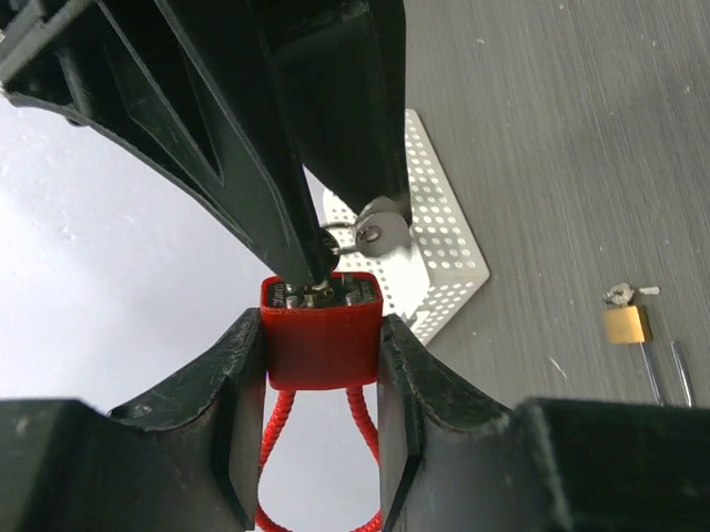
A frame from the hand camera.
Prompt: How far away from the viewer does the red padlock @ (321, 338) sit, in millimetres? Return JSON.
Response: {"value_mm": 128}

Prompt: Does the spot at (484, 122) appear closer to the camera than the small brass padlock @ (628, 324) in this picture? Return JSON.
Response: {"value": false}

Prompt: Please compute the straight-line distance between the spot at (98, 500) and the small brass padlock @ (628, 324). (Unit: millimetres) Return JSON.
Response: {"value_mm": 382}

Prompt: If you measured straight from the red padlock @ (321, 338) to the spot at (486, 184) with a ruler, what would you get, in millimetres? Return JSON.
Response: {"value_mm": 429}

Prompt: What's the distance to the spot at (486, 184) from the camera position, in millimetres? Return JSON.
Response: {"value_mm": 517}

Prompt: camera to the spot at (27, 369) distance pls
(Unit: millimetres) Return JSON.
Response: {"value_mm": 586}

Prompt: Figure out whether the spot at (254, 327) or the spot at (670, 78) is nearer the camera. Return JSON.
Response: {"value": "spot at (254, 327)"}

